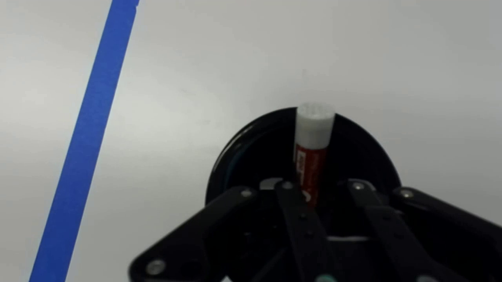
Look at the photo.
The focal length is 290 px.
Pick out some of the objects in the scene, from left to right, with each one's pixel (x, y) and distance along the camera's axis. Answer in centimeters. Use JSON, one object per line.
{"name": "blue tape strip", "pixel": [52, 261], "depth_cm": 20.8}
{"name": "black bowl", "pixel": [263, 149], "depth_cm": 15.9}
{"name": "red white glue stick", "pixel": [314, 122], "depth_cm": 13.8}

